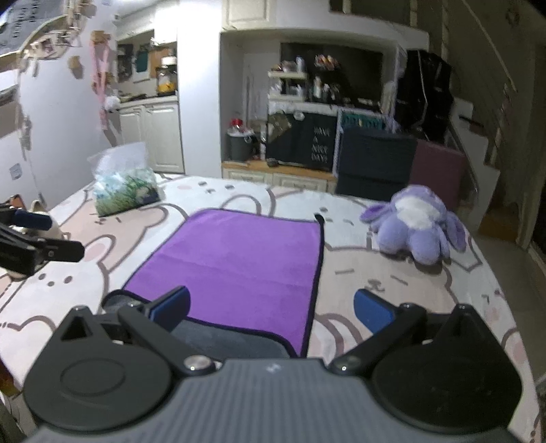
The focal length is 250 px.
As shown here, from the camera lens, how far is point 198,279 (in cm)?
38.6

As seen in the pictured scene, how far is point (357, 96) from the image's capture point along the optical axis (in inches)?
80.07

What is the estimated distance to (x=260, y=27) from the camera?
151.3 cm

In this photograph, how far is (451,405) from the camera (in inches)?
1.34

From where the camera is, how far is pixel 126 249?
1.455 feet

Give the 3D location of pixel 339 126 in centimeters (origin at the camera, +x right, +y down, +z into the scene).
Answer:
(53.1, -85.6, 188.0)

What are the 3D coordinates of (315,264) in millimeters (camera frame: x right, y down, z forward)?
(72, 56, 429)

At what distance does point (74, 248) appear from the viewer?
0.555 ft

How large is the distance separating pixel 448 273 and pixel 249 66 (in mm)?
2511

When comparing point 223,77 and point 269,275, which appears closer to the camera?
point 269,275

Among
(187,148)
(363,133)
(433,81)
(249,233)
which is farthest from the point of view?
(187,148)

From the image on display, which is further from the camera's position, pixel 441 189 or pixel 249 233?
pixel 441 189

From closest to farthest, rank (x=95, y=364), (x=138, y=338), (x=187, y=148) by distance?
(x=95, y=364) → (x=138, y=338) → (x=187, y=148)

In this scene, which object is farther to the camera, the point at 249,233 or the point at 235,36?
the point at 235,36

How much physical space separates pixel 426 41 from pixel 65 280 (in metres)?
2.335

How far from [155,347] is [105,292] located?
38.3cm

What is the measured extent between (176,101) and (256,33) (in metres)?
0.988

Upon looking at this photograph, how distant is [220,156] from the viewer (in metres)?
2.267

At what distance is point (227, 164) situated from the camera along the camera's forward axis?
90.85 inches

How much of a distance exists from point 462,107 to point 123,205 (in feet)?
7.405

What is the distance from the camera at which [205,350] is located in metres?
0.275

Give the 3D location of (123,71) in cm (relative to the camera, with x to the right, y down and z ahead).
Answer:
(-197.1, -211.3, 239.8)

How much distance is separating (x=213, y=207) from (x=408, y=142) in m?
1.004
